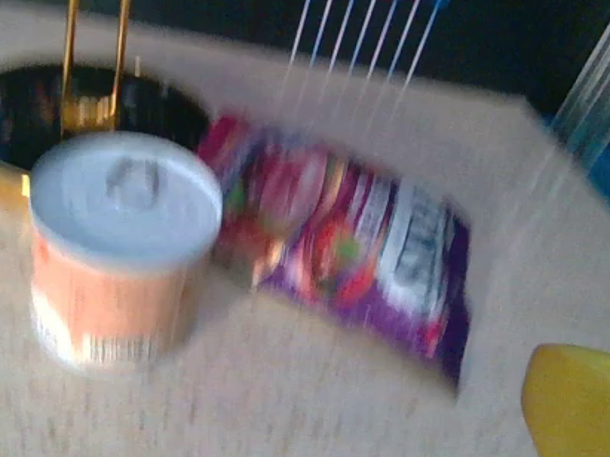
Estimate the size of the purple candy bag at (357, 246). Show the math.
True size: about 13.9 cm
Edge pixels: (220, 179), (464, 298)
Apparent size = sqrt((464 - 220)^2 + (298 - 179)^2) = 271 px
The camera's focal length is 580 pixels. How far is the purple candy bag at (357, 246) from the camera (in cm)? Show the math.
Distance from the camera = focal length * true size / apparent size = 580 * 13.9 / 271 = 29.7 cm
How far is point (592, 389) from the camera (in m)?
0.077
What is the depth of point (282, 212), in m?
0.301
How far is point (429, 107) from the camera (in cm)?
50.0
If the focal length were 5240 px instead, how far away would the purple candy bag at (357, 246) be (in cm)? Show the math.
Distance from the camera = focal length * true size / apparent size = 5240 * 13.9 / 271 = 268.8 cm
